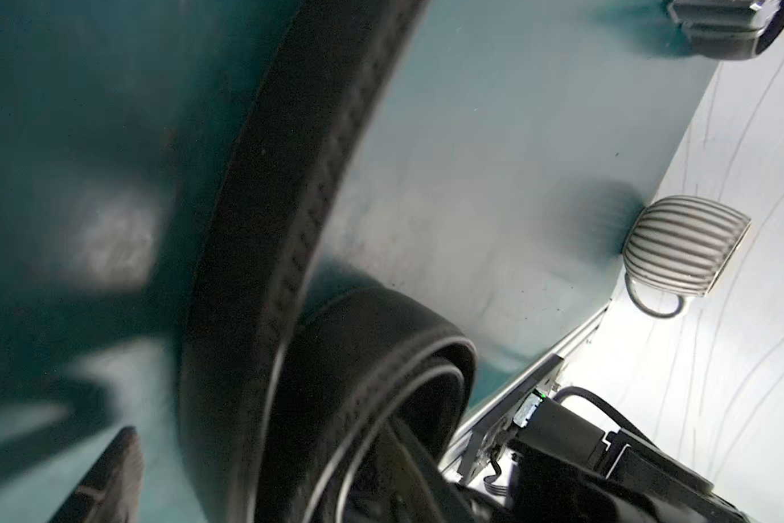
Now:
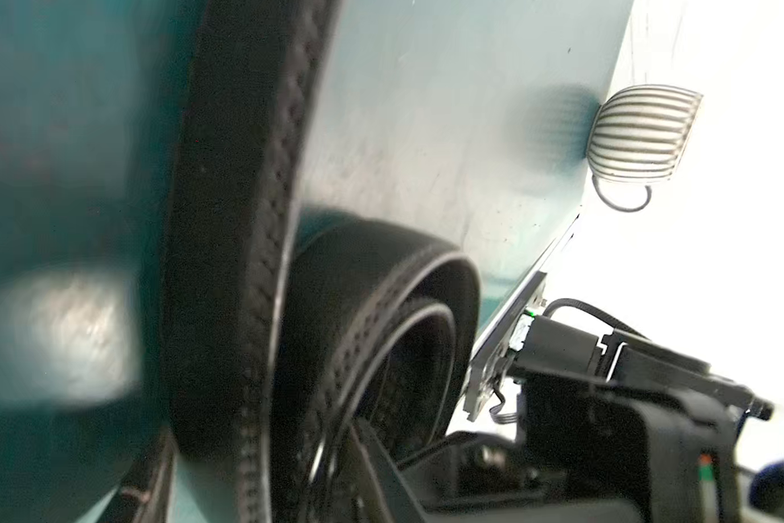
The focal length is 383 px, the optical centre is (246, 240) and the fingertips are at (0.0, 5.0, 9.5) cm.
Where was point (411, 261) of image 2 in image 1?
[423, 335]
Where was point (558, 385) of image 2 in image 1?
[552, 466]
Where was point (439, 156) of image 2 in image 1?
[475, 238]
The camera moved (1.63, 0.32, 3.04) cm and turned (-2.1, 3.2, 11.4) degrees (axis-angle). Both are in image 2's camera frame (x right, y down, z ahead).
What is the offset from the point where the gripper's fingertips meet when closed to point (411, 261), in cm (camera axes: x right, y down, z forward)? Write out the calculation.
Match in image 1: (423, 335)
Lens distortion: small, but non-square pixels can throw off triangulation
Estimated depth ≈ 10.1 cm
Right of the camera = (x - centre x) · depth / focal length = (411 - 246) · 10.1 / 383 = 4.4 cm
Down from the camera = (y - centre y) · depth / focal length = (261 - 240) · 10.1 / 383 = 0.6 cm
From the fingertips = (right, down, depth) - fingertips = (4.4, 0.6, 10.1) - (0.0, 5.0, 9.5) = (4.4, -4.4, 0.6) cm
Would the fingertips close on that exact spot? no
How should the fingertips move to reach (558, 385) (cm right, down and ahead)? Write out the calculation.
Match in image 1: (552, 466)
Lens distortion: small, but non-square pixels can throw off triangulation
Estimated depth ≈ 15.1 cm
Right of the camera ≈ 12.4 cm
Down from the camera ≈ 5.4 cm
From the fingertips = (right, down, depth) - fingertips = (12.4, 5.4, 15.1) - (0.0, 5.0, 9.5) = (12.4, 0.4, 5.6) cm
Would the fingertips close on that exact spot? no
